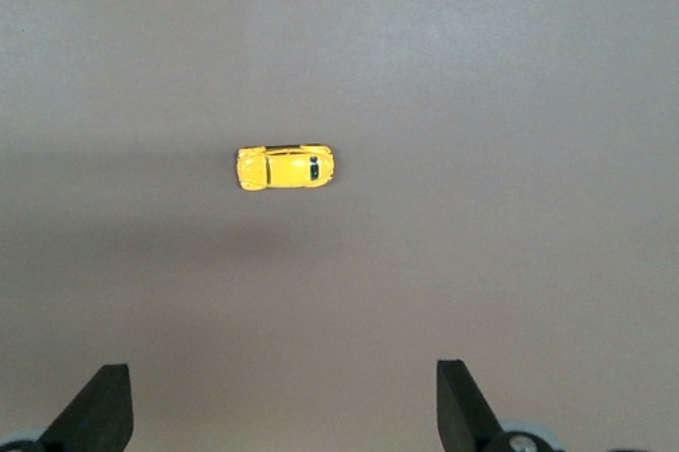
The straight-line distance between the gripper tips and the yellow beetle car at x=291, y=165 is 39.1 cm.
